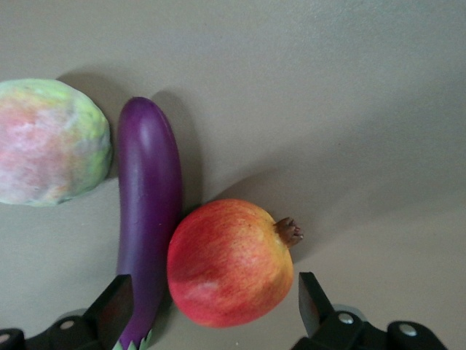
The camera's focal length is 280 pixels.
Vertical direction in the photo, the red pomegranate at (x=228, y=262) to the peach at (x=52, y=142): up.
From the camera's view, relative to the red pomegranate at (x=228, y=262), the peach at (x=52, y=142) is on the left.
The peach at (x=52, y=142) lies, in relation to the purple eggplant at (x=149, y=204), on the left side of it in the image.
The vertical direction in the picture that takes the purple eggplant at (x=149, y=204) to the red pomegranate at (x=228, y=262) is down.
